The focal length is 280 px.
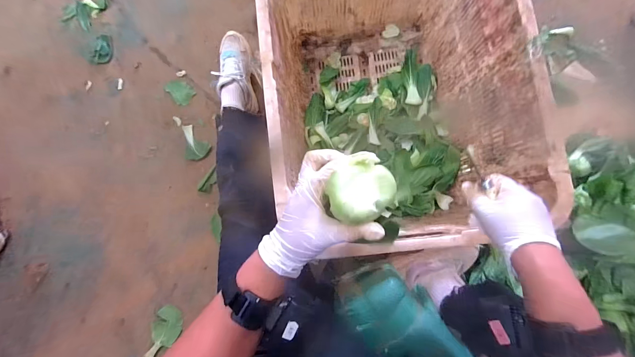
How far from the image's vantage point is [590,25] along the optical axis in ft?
2.619

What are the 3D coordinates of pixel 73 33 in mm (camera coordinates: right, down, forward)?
(-801, -477, 915)

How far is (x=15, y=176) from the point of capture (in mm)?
913

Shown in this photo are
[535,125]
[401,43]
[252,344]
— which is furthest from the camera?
[401,43]

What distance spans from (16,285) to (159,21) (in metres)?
0.973

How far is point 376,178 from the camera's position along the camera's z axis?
26.7 cm

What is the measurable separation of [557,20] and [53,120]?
163.2cm

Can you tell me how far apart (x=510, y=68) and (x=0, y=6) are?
1.550 metres

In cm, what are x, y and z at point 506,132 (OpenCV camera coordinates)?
(37.0, -9.1, 54.7)

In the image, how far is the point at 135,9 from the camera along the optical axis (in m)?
0.916

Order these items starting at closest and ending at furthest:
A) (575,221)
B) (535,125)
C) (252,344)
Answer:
(252,344) → (535,125) → (575,221)

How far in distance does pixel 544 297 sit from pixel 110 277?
1060 millimetres

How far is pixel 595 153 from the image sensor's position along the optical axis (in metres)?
0.729

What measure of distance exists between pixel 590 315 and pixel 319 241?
0.262 metres

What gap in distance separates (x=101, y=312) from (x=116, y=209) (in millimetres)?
322

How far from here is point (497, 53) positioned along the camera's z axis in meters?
0.543

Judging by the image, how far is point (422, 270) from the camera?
1.927 ft

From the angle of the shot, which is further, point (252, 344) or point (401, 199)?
point (401, 199)

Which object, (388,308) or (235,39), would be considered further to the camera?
(235,39)

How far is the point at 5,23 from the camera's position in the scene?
0.935 metres

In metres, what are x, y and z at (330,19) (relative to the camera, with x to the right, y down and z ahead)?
(0.038, -0.461, 0.809)

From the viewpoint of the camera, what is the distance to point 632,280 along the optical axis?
0.621 m

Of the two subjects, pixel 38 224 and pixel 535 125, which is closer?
pixel 535 125
